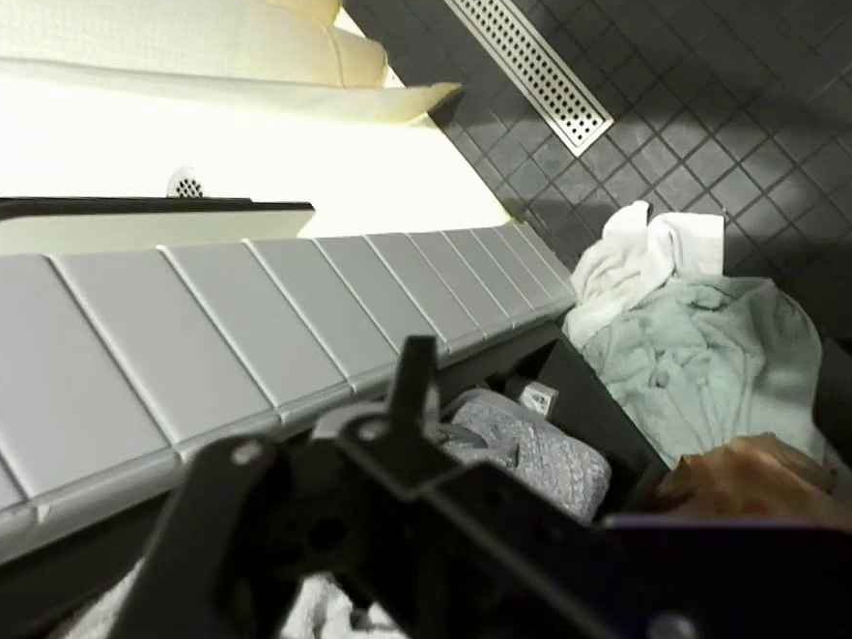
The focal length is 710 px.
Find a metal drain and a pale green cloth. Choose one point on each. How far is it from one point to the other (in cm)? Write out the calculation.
Metal drain: at (507, 40), depth ≈ 104.9 cm
Pale green cloth: at (700, 360), depth ≈ 92.2 cm
Difference in the image plane ≈ 52.5 cm
Depth difference = 104.9 − 92.2 = 12.7 cm
Distance = √(difference in the image plane² + depth difference²) = √(52.5² + 12.7²) = 54.0 cm
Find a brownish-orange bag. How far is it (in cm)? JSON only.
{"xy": [749, 484], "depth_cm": 73.1}
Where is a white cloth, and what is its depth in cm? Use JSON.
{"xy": [642, 257], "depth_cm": 98.5}
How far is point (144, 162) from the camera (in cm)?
62.7
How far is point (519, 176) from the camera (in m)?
1.077
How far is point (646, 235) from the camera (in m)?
0.994
